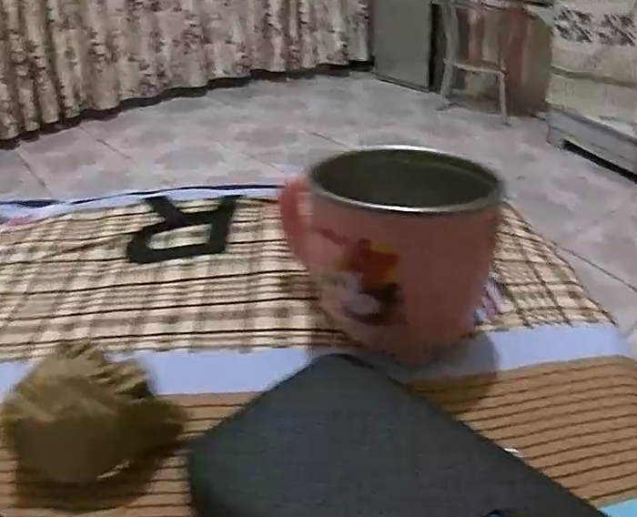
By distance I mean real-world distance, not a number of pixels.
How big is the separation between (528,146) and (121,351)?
201.5cm

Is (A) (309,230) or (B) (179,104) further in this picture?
(B) (179,104)

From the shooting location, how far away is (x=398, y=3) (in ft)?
8.38

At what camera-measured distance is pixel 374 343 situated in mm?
213

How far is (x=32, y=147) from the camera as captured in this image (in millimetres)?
1985

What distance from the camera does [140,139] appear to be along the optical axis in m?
1.98

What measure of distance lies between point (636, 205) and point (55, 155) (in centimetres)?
201.5

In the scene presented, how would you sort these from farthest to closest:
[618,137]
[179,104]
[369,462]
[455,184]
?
[179,104] → [618,137] → [455,184] → [369,462]

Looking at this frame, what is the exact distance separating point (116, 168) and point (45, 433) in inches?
67.35

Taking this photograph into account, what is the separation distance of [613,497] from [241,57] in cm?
265.9

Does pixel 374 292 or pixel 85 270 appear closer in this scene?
pixel 374 292

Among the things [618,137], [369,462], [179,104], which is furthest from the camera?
[179,104]

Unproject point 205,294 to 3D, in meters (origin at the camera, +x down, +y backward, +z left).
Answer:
(0.017, -0.266, 0.054)

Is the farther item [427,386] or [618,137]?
[618,137]

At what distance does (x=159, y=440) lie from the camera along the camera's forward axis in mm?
178

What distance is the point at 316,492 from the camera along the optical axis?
0.493 ft

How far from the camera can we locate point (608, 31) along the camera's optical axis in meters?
1.66

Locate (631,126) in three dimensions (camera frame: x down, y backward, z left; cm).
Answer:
(-49.4, -171.0, -110.0)

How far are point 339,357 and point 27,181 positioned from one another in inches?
70.76

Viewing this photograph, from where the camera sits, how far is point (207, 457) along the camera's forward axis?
0.16 meters

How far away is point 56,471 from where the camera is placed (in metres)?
0.16

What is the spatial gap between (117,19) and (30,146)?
0.65m

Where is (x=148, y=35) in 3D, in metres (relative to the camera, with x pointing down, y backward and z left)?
(-1.001, -2.243, 0.700)
